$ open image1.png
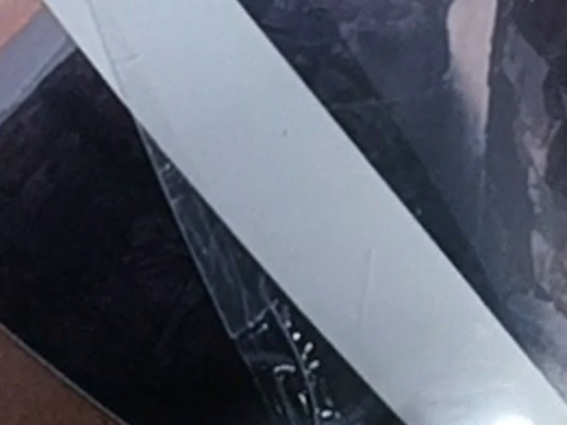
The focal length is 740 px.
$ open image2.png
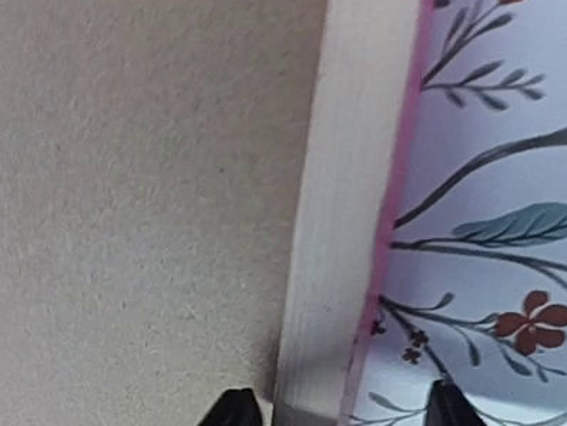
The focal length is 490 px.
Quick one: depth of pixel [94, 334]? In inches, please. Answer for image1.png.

around 4.2in

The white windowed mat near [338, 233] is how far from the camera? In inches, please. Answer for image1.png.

around 4.7in

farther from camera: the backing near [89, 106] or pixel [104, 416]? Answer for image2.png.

pixel [104, 416]

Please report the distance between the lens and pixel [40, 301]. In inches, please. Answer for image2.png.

around 5.1in

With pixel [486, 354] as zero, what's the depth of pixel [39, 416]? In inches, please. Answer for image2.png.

around 2.3in

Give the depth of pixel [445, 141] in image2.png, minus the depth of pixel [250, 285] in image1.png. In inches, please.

-1.1in

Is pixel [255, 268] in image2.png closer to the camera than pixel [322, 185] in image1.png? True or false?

true

